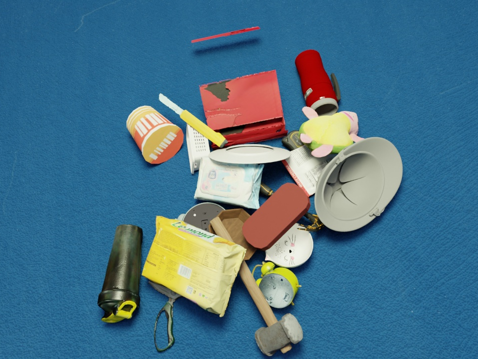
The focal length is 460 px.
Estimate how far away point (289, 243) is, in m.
1.065
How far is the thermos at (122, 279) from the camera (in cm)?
107.9
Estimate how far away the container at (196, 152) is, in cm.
123.1
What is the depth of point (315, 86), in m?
1.248
